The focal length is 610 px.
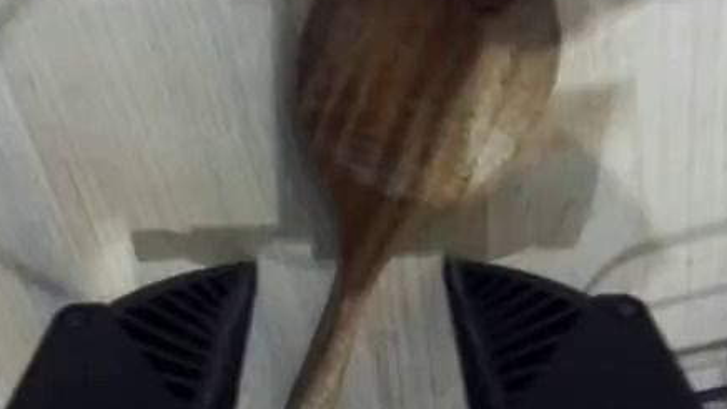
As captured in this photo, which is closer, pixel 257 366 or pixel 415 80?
pixel 415 80

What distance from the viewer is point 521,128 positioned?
0.174 meters

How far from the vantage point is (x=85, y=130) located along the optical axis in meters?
0.182

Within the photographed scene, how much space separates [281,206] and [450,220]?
0.055 metres

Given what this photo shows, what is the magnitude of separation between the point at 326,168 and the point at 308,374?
0.262 ft

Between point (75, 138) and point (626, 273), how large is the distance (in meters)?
0.185

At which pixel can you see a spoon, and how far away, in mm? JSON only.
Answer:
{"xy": [418, 93], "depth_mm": 164}

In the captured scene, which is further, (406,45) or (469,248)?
(469,248)

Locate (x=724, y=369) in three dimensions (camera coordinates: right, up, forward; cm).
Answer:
(13.6, -6.3, 23.2)

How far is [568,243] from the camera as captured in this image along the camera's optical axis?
205 millimetres

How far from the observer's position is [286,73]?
17.7cm

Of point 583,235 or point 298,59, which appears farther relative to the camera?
point 583,235

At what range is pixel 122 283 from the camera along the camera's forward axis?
8.08 inches

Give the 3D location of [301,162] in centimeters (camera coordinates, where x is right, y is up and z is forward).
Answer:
(-1.9, 1.3, 18.9)

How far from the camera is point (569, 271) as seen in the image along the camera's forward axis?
0.690 feet

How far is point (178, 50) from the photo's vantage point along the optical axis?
17.3cm

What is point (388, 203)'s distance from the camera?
178 millimetres

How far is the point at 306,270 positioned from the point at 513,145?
0.079 m
